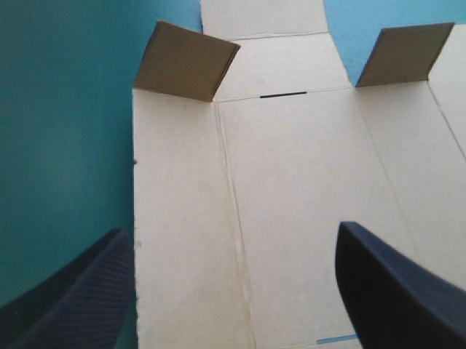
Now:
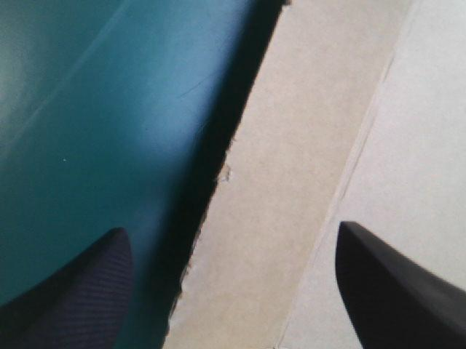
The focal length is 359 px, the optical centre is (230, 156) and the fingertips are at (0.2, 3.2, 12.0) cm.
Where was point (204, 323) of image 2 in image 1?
[166, 331]
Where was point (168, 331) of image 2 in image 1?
[138, 338]
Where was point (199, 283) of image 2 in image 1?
[149, 306]
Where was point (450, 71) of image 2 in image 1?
[261, 141]
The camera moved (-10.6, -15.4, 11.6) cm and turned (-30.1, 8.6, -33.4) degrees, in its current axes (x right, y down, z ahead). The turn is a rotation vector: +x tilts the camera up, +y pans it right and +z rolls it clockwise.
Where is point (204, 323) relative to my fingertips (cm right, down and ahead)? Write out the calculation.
In image 1: (166, 331)
Lens distortion: small
Corrected for the turn = (166, 331) rotated by (30.1, -8.6, 33.4) degrees = (85, 66)
Parallax in y = 66 − 323 = -257 px
Pixels from centre = 66 − 156 = -90 px
Depth = (focal length × move down − pixels from centre × move ahead) / parallax = (359 × (-15.4) − (-90) × 11.6) / (-257) = (-5528.6 − (-1044)) / (-257) = -4484.6 / (-257) = 17.4 cm
Right of the camera = (x − centre x) × depth / focal length = (204 − 230) × 17.4 / 359 = -1.3 cm
Down from the camera = (y − centre y) × depth / focal length = (323 − 156) × 17.4 / 359 = 8.1 cm
Offset = (right, down, depth) − fingertips = (-1.3, 8.1, 17.4) − (0.2, 3.2, 12.0) = (-1.5, 4.9, 5.4) cm
Between the fingers? no
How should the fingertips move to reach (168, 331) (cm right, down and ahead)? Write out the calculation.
In image 1: (138, 338)
Lens distortion: small
Corrected for the turn = (138, 338) rotated by (30.1, -8.6, 33.4) degrees = (56, 57)
Parallax in y = 57 − 331 = -274 px
Pixels from centre = 57 − 156 = -99 px
Depth = (focal length × move down − pixels from centre × move ahead) / parallax = (359 × (-15.4) − (-99) × 11.6) / (-274) = (-5528.6 − (-1148.4)) / (-274) = -4380.2 / (-274) = 16.0 cm
Right of the camera = (x − centre x) × depth / focal length = (168 − 230) × 16.0 / 359 = -2.8 cm
Down from the camera = (y − centre y) × depth / focal length = (331 − 156) × 16.0 / 359 = 7.8 cm
Offset = (right, down, depth) − fingertips = (-2.8, 7.8, 16.0) − (0.2, 3.2, 12.0) = (-3.0, 4.6, 4.0) cm
Between the fingers? no
